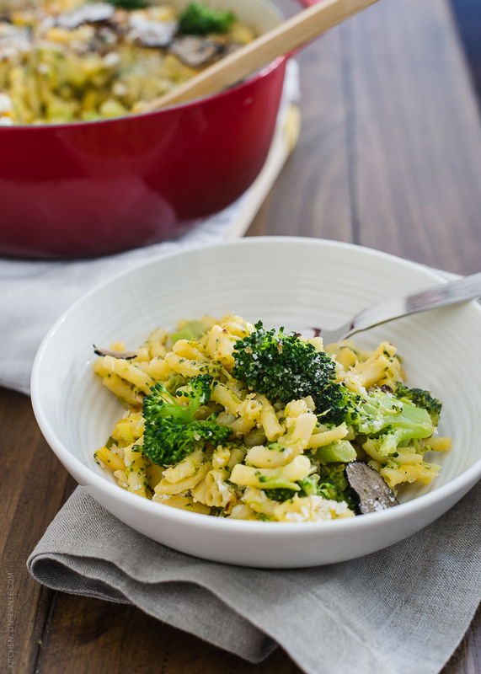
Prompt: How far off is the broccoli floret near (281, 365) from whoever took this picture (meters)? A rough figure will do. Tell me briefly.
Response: Maybe 0.44 m.

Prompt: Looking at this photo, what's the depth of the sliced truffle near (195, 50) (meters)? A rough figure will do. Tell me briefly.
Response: Around 0.63 m.

